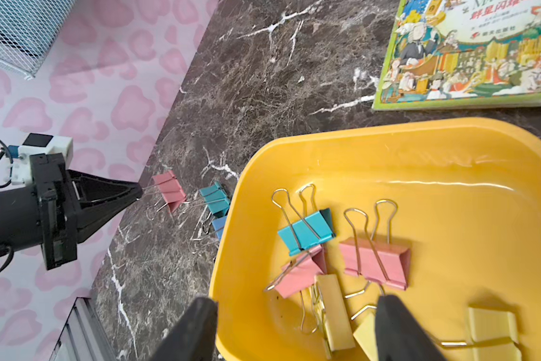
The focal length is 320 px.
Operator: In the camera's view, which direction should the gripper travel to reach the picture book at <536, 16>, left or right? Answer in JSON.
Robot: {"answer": "right"}
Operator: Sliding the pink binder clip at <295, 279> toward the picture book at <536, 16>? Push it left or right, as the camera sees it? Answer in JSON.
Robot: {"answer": "right"}
